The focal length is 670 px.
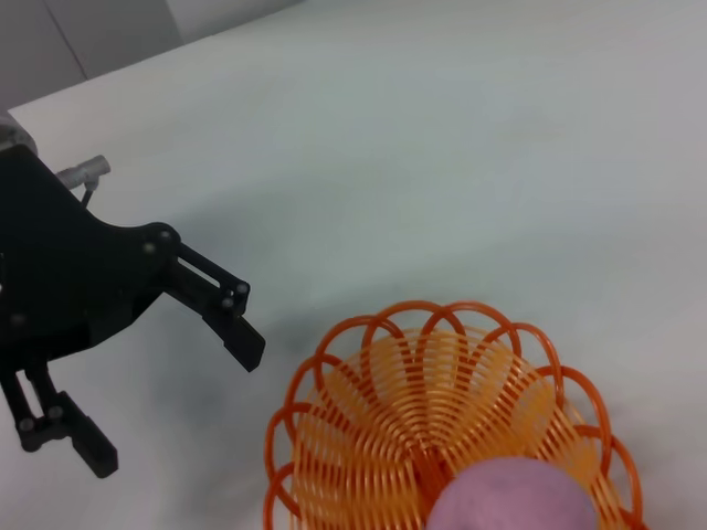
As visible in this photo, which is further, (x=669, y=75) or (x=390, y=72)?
(x=390, y=72)

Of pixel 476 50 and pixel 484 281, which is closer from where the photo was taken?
pixel 484 281

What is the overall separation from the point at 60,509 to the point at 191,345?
100 mm

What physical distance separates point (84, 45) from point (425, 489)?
37.80 inches

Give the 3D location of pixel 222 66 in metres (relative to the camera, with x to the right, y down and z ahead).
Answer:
(-0.124, -0.179, 0.603)

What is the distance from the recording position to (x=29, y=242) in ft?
0.776

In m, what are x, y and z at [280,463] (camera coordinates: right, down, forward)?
(-0.037, 0.089, 0.305)

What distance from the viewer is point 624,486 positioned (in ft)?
0.862

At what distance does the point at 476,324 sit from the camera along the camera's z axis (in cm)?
33.0

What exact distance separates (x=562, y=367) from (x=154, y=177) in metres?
0.351

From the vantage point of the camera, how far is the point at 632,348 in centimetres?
30.4

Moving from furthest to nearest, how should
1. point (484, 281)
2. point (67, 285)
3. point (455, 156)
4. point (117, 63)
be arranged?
point (117, 63), point (455, 156), point (484, 281), point (67, 285)

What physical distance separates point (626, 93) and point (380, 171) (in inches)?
6.61

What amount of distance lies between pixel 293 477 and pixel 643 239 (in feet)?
0.709

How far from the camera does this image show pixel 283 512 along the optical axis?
0.943 ft

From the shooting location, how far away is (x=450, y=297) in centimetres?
34.9

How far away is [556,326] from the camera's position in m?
0.322

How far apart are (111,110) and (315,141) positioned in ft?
0.717

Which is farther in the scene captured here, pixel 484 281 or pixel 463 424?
pixel 484 281

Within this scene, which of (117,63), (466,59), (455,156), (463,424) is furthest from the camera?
(117,63)

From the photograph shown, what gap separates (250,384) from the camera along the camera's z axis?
1.111 ft

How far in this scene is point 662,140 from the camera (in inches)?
15.70

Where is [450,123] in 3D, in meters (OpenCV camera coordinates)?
(0.062, -0.099, 0.461)
